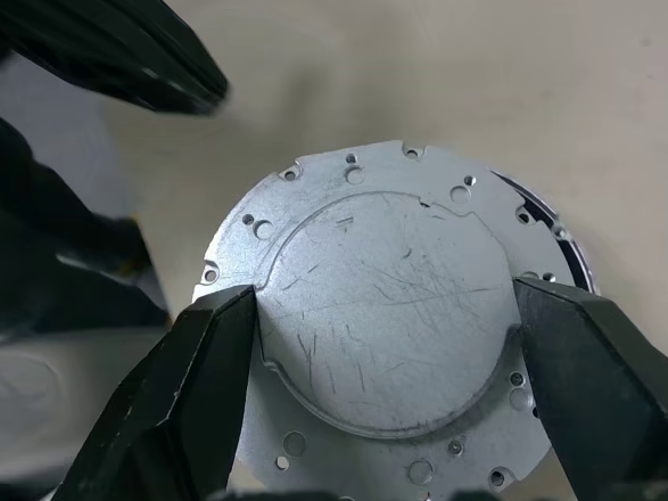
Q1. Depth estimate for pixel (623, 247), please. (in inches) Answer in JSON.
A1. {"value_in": 5.4}

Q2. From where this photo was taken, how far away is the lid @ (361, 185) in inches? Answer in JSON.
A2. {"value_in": 4.0}

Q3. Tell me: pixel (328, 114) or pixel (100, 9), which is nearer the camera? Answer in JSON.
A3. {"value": "pixel (100, 9)"}

